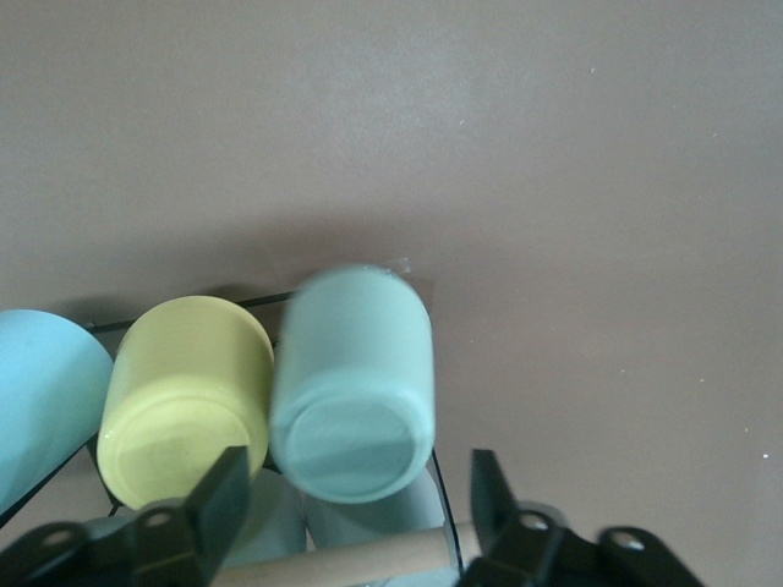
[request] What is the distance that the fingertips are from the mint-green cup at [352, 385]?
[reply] The mint-green cup at [352, 385] is 3.0 centimeters away.
